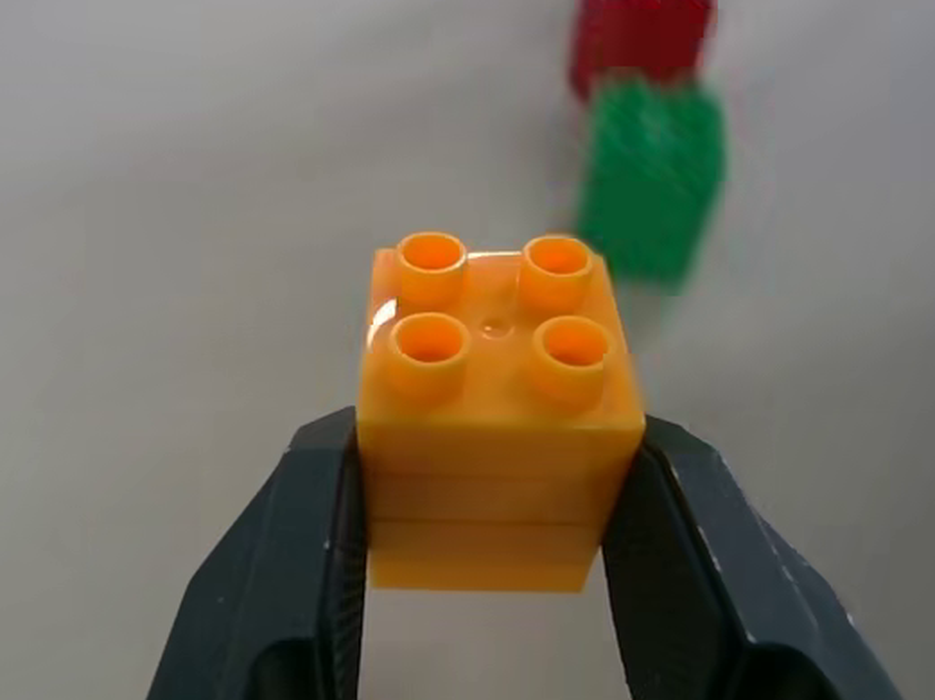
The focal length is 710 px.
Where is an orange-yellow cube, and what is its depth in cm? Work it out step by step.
Position in the image: (505, 422)
Opposite edges: (357, 410), (643, 414)
Size in the image = sqrt((643 - 357)**2 + (414 - 410)**2) = 286 px
Real size ~ 3.3 cm
Depth = focal length * real size / size in the image = 710 * 3.3 / 286 = 8.2 cm
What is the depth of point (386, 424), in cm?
8.0
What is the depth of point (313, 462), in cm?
7.9
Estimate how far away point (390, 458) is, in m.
0.083
